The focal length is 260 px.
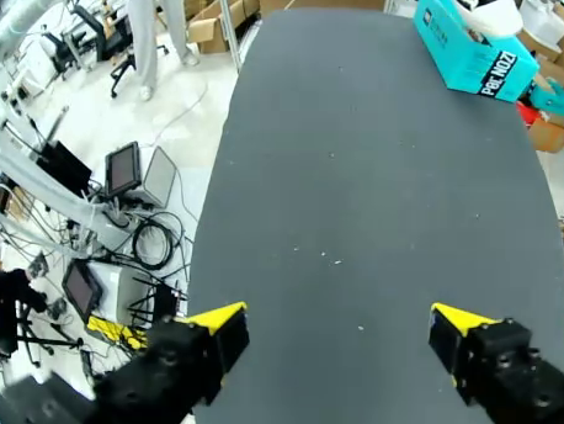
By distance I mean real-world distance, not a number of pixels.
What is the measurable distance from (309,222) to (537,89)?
180.8 centimetres

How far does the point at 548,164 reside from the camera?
109.2 centimetres

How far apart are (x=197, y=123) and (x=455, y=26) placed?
1443 millimetres

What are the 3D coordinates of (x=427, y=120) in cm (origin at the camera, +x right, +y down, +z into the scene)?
(27.5, -18.1, 42.0)

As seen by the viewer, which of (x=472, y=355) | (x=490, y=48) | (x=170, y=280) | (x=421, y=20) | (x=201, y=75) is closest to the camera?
(x=472, y=355)

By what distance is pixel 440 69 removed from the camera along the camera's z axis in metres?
0.468

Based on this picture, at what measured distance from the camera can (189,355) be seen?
73 millimetres

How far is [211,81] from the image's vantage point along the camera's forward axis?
1.644 meters

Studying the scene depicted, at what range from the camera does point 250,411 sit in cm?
28.4

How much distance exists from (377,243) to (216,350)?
0.306 meters

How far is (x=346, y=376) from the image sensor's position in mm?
288

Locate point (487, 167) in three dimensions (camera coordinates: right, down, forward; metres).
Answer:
(0.380, -0.087, 0.369)

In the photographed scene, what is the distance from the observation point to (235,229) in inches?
15.17

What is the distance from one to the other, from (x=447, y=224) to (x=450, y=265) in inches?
2.60

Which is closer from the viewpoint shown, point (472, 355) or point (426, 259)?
point (472, 355)

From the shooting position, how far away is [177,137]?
1.474 m

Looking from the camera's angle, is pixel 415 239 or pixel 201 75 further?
pixel 201 75

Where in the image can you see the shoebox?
[473, 47]
